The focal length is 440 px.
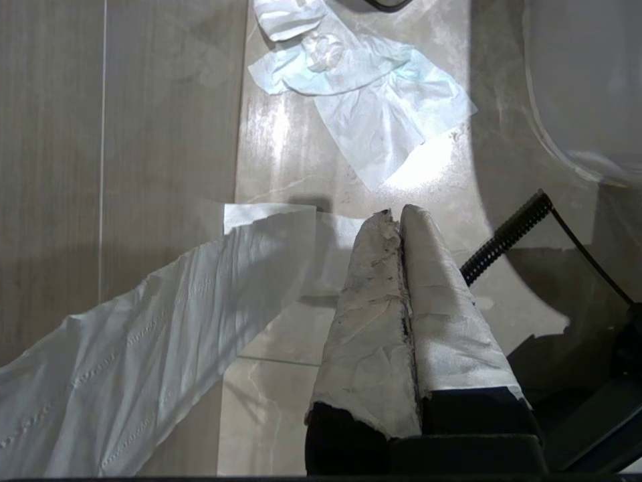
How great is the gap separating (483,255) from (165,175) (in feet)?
1.289

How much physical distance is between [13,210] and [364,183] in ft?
1.309

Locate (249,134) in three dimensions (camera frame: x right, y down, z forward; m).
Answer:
(-0.089, -0.136, 0.570)

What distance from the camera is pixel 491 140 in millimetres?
539

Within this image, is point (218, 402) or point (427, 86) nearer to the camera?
point (427, 86)

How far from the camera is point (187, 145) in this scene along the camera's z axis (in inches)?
16.83

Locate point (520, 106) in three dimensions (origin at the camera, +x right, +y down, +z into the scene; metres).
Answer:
(0.251, -0.168, 0.530)

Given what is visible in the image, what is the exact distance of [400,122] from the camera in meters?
0.544

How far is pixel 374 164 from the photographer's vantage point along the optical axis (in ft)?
1.825

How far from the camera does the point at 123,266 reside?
0.343 meters

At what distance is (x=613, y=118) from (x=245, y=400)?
569 mm

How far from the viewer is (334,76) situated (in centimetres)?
53.5

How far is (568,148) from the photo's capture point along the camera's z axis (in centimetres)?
51.1

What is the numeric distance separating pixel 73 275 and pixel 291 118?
349mm

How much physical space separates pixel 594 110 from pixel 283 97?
354mm

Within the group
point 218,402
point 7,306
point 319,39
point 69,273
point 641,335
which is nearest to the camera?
point 7,306

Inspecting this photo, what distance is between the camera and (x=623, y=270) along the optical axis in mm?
542

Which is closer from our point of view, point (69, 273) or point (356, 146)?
point (69, 273)

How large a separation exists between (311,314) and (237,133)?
25.9cm

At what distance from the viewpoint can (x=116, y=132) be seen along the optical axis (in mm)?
307

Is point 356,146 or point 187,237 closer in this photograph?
point 187,237

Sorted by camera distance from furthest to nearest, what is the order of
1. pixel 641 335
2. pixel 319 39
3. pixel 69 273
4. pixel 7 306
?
pixel 319 39, pixel 641 335, pixel 69 273, pixel 7 306

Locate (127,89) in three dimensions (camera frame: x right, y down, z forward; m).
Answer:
(-0.131, -0.104, 0.311)
